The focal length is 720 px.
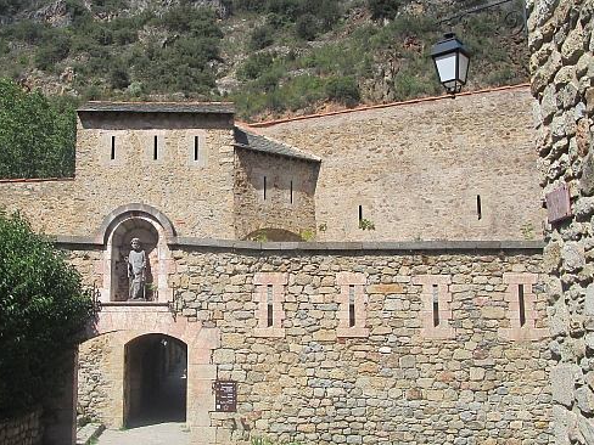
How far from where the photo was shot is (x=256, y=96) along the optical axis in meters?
48.0

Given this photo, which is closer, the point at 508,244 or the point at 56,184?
the point at 508,244

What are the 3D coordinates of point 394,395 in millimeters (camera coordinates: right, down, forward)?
(1587, 2841, 11911)

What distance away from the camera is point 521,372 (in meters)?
12.1

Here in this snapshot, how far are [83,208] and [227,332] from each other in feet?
35.3

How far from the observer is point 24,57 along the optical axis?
57.8 m

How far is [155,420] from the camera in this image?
62.4 feet

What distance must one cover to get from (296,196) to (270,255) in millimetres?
12332

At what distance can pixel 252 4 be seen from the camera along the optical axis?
223 ft

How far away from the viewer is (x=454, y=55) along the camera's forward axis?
693 cm

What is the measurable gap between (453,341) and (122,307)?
554cm

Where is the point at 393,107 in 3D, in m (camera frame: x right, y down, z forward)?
(3.27, -3.93, 24.92)

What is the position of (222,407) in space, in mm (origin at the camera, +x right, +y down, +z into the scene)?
(-1229, 3038, 11626)

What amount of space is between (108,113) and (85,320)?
35.2ft

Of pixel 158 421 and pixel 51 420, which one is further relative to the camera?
pixel 158 421

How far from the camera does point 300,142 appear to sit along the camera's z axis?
1006 inches

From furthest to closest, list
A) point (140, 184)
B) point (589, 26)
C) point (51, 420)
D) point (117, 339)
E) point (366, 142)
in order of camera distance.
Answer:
1. point (366, 142)
2. point (140, 184)
3. point (117, 339)
4. point (51, 420)
5. point (589, 26)

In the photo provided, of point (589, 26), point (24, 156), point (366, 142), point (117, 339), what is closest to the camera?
point (589, 26)

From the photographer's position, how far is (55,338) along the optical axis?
10496 millimetres

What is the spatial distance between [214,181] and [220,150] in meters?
0.97

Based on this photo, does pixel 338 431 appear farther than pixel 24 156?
No

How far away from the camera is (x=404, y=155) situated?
24560 mm

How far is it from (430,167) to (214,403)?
14754 mm
